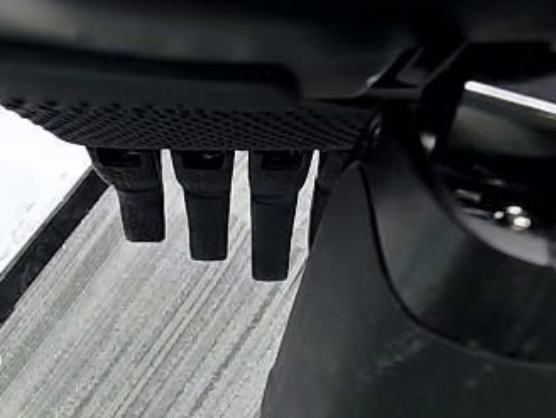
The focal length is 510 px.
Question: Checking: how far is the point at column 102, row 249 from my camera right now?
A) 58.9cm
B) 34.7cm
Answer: A) 58.9cm

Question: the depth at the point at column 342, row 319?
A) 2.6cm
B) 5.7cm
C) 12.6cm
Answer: B) 5.7cm

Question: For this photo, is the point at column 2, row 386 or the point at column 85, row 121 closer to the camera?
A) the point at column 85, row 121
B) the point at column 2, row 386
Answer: A) the point at column 85, row 121

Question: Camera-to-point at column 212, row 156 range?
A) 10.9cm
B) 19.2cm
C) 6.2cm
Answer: A) 10.9cm

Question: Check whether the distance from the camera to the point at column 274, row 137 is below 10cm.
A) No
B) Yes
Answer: B) Yes

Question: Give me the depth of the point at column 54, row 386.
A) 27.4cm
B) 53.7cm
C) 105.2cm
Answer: B) 53.7cm

